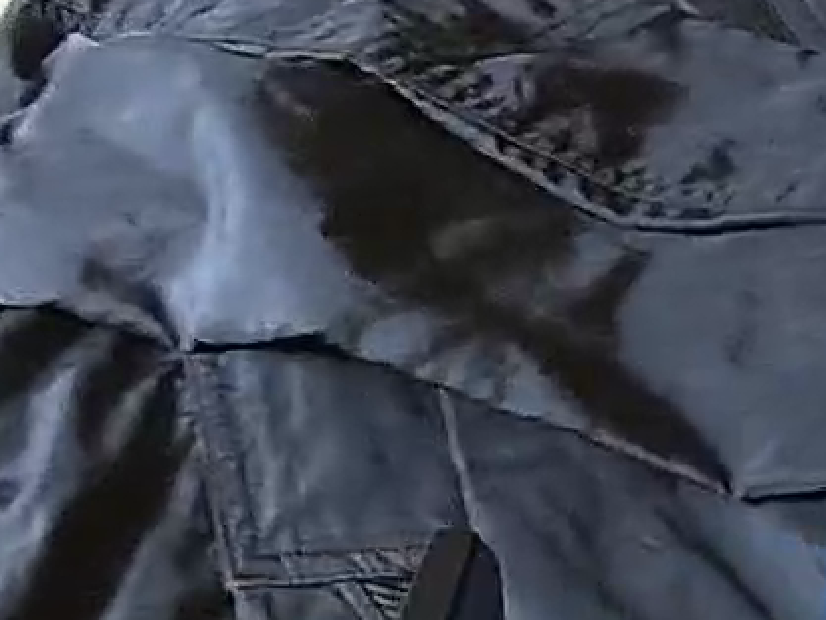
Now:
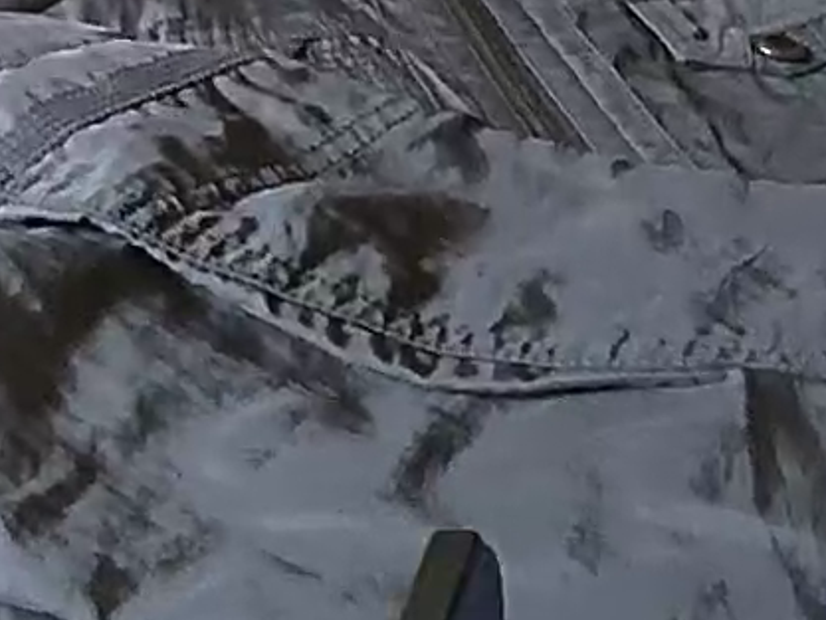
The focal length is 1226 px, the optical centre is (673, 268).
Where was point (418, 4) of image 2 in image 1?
out of view
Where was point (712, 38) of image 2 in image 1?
out of view
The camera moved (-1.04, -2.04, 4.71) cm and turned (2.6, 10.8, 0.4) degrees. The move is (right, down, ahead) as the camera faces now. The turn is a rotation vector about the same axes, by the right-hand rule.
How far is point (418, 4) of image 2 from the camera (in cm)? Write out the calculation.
In image 1: out of view, so can't triangulate
Depth ≈ 38.6 cm
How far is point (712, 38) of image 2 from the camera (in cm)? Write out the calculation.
In image 1: out of view, so can't triangulate
Depth ≈ 38.9 cm
